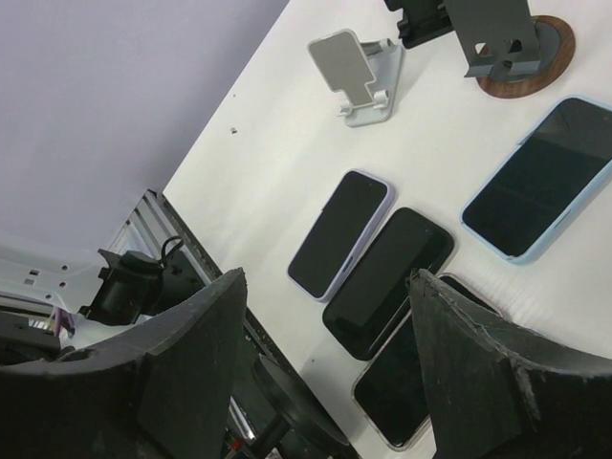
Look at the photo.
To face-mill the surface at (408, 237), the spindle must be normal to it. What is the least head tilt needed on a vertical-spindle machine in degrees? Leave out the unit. 1
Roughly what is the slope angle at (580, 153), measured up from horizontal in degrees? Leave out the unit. 1
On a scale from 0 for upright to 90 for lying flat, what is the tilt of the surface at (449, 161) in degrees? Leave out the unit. 90
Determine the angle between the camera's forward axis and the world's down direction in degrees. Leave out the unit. 45
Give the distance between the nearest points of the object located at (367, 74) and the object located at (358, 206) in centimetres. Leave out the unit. 7.0
